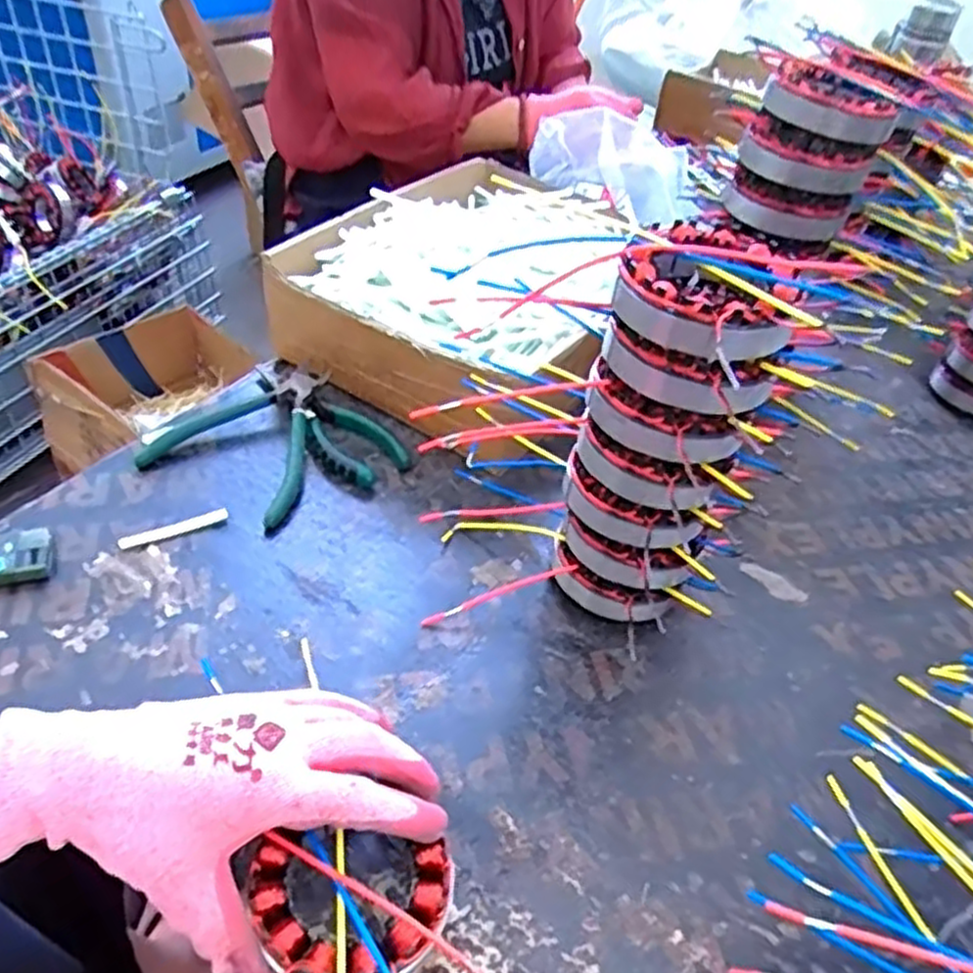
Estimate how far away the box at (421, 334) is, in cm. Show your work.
Opposite edges: (270, 337), (618, 248)
Physical size ~ 31.3 cm
Size in pixels = sqrt((618 - 270)**2 + (337 - 248)**2) = 359 px
Focal length ~ 770 px
Depth = focal length * physical size / size in pixels = 770 * 31.3 / 359 = 67.1 cm
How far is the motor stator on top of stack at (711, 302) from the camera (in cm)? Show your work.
Opposite edges: (614, 315), (785, 317)
Physical size ~ 8.0 cm
Size in pixels = sqrt((785 - 614)**2 + (317 - 315)**2) = 171 px
Depth = focal length * physical size / size in pixels = 770 * 8.0 / 171 = 36.0 cm
